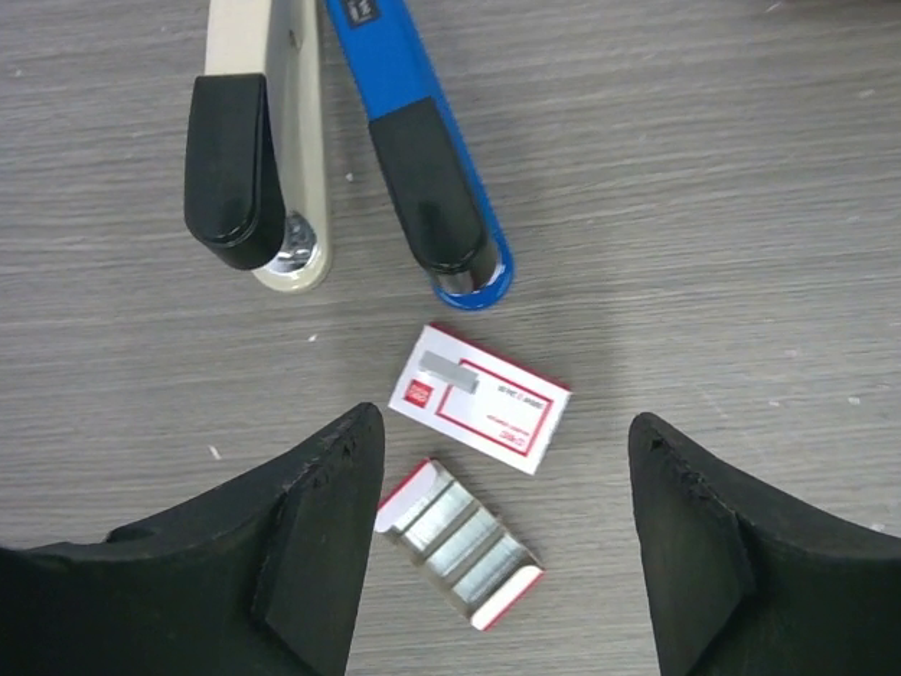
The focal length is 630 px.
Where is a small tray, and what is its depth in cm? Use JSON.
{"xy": [472, 558], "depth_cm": 27.3}
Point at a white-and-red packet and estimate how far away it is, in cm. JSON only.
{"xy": [467, 392], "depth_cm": 26.3}
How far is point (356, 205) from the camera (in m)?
0.275
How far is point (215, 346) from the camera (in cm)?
28.0
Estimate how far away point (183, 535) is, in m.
0.073
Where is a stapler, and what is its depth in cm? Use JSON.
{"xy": [254, 143], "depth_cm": 21.1}
